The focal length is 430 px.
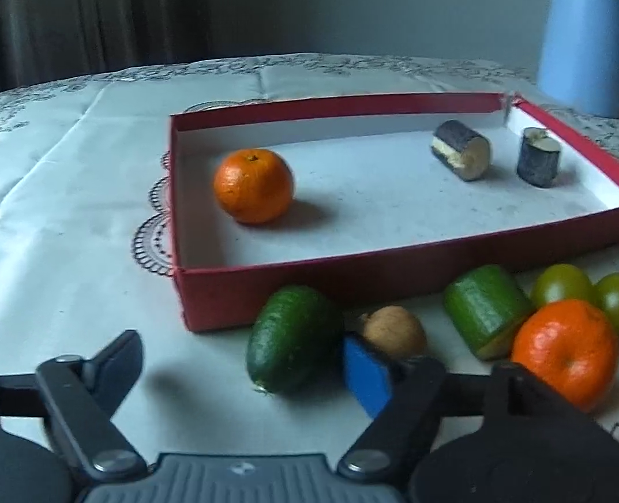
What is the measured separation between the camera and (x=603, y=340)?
0.410 ft

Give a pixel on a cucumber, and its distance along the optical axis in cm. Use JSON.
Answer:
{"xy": [294, 337], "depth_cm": 14.5}

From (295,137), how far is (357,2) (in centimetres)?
96.4

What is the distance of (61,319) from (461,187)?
25.4 cm

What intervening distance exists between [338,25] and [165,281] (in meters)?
1.132

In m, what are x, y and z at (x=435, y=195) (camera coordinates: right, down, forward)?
(0.083, -0.035, 0.270)

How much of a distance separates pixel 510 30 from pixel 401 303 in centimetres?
113.8

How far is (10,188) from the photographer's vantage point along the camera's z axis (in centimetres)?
26.9

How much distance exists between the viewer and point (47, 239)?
0.220m

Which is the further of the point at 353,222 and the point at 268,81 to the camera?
the point at 268,81

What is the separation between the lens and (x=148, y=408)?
0.142m

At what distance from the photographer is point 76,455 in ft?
0.192

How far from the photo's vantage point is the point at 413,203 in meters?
0.261

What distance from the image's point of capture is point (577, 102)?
488 millimetres

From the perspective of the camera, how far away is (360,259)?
0.165 m

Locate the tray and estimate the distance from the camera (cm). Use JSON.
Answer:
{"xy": [427, 254], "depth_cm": 17.3}

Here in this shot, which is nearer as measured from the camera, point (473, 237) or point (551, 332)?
point (551, 332)

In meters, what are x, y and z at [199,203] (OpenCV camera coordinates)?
(-0.065, -0.029, 0.251)

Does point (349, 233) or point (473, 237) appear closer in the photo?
point (473, 237)
